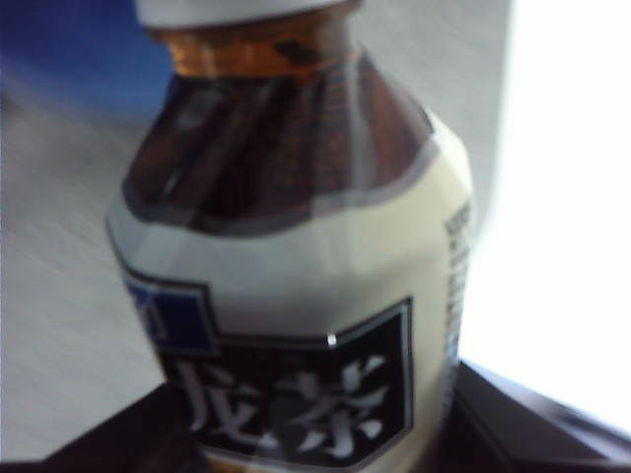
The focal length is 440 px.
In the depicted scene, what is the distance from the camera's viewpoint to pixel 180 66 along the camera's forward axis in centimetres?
7.4

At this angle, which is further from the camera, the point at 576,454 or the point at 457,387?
the point at 457,387

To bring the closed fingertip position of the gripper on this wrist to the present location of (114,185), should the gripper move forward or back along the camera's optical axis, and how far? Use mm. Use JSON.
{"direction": "forward", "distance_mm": 84}

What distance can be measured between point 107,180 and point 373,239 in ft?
0.58

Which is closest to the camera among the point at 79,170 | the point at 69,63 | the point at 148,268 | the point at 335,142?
the point at 148,268

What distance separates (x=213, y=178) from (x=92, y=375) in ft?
0.70

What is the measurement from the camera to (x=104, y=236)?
0.21 m

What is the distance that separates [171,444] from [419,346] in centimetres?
4.5

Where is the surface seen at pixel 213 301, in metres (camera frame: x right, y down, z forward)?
(-0.014, 0.009, 0.057)

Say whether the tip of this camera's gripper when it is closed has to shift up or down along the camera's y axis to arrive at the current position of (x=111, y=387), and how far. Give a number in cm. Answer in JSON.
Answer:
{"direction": "down", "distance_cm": 5.3}

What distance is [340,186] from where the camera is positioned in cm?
6.2

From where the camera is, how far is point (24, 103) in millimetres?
167

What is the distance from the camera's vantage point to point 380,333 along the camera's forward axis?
0.06 m

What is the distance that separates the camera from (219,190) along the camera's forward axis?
0.06 metres

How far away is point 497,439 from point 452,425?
1.4 centimetres

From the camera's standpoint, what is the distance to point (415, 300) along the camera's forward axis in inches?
2.73

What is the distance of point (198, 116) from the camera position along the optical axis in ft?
0.23

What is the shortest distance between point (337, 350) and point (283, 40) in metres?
0.06

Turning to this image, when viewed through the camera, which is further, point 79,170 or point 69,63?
point 79,170

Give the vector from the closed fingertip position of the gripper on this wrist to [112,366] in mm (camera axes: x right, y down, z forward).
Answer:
(-113, 40, 115)

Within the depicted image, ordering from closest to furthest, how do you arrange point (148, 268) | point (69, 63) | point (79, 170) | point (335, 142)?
point (148, 268), point (335, 142), point (69, 63), point (79, 170)

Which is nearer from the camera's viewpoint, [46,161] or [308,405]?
[308,405]

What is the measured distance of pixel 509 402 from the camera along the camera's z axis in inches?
3.25

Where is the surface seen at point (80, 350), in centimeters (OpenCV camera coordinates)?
(-11.9, 5.7, 21.9)

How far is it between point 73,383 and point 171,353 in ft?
0.65

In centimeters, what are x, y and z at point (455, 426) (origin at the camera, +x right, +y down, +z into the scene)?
(2.5, 3.6, 8.4)

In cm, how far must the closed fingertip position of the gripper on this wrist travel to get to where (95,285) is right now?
14.4
